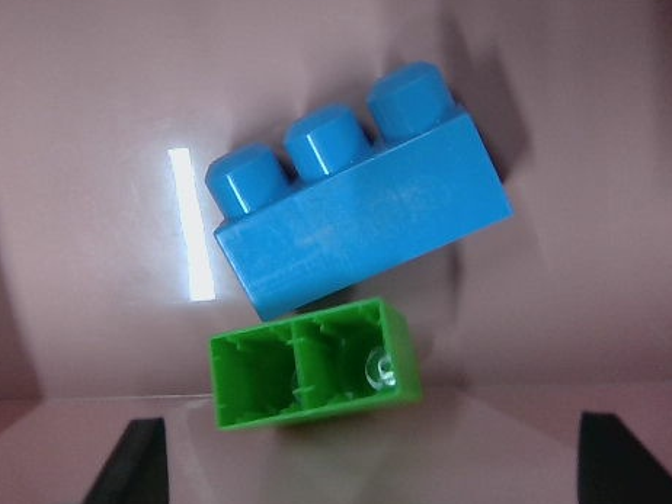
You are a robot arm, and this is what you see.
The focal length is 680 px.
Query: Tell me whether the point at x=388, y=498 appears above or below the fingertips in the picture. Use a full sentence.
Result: The point at x=388, y=498 appears below the fingertips in the picture.
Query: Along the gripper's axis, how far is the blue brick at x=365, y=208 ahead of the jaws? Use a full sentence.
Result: The forward distance from the fingertips along the gripper's pointing direction to the blue brick at x=365, y=208 is 7 cm.
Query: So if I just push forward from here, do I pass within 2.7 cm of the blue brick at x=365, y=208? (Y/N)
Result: N
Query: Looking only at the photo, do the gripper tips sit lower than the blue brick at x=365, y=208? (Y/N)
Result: Y.
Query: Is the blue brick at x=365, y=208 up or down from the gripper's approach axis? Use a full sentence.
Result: To aim directly at the blue brick at x=365, y=208, the end effector must shift, in its own frame, up.
